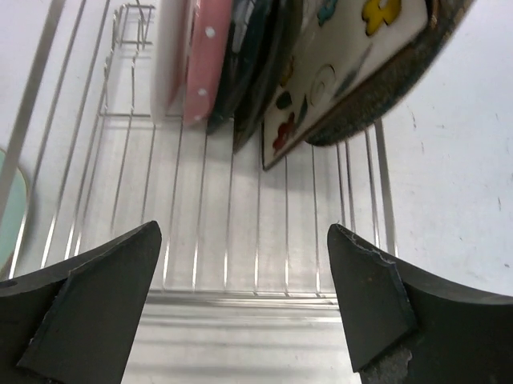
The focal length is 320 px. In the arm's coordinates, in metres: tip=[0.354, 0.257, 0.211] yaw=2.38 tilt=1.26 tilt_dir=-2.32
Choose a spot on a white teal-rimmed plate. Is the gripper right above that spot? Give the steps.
White teal-rimmed plate: at (17, 203)
Where the gripper would land: (256, 279)
Error right in the picture: about -0.275 m
Error up in the picture: about 0.082 m
Picture right, in the arm's axes = (cos(yaw), sin(yaw)) = (cos(2.38), sin(2.38)) = (-0.724, 0.690)
Picture up, in the arm's axes = (-sin(yaw), cos(yaw)) = (-0.690, -0.724)
Move = error right * picture right + error up * picture up = -0.275 * (-0.724, 0.690) + 0.082 * (-0.690, -0.724) = (0.143, -0.249) m
New position = tip + move = (0.354, 0.257) + (0.143, -0.249) = (0.497, 0.008) m
Length of the move = sqrt(0.143^2 + (-0.249)^2) = 0.287 m
Lined up (within 0.02 m)? 0.287 >= 0.02, so no
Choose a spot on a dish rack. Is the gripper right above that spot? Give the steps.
Dish rack: at (244, 228)
Where the gripper would land: (256, 279)
Error right in the picture: about -0.013 m
Error up in the picture: about 0.054 m
Picture right, in the arm's axes = (cos(yaw), sin(yaw)) = (cos(2.38), sin(2.38)) = (-0.724, 0.690)
Picture up, in the arm's axes = (-sin(yaw), cos(yaw)) = (-0.690, -0.724)
Move = error right * picture right + error up * picture up = -0.013 * (-0.724, 0.690) + 0.054 * (-0.690, -0.724) = (-0.028, -0.048) m
New position = tip + move = (0.354, 0.257) + (-0.028, -0.048) = (0.326, 0.209) m
Length of the move = sqrt((-0.028)^2 + (-0.048)^2) = 0.056 m
Lined up (within 0.02 m)? 0.056 >= 0.02, so no
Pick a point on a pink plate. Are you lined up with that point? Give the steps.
Pink plate: at (212, 18)
Where the gripper would land: (256, 279)
Error right in the picture: about -0.026 m
Error up in the picture: about 0.160 m
Picture right, in the arm's axes = (cos(yaw), sin(yaw)) = (cos(2.38), sin(2.38)) = (-0.724, 0.690)
Picture up, in the arm's axes = (-sin(yaw), cos(yaw)) = (-0.690, -0.724)
Move = error right * picture right + error up * picture up = -0.026 * (-0.724, 0.690) + 0.160 * (-0.690, -0.724) = (-0.092, -0.134) m
New position = tip + move = (0.354, 0.257) + (-0.092, -0.134) = (0.262, 0.123) m
Length of the move = sqrt((-0.092)^2 + (-0.134)^2) = 0.163 m
Lined up (within 0.02 m)? 0.163 >= 0.02, so no
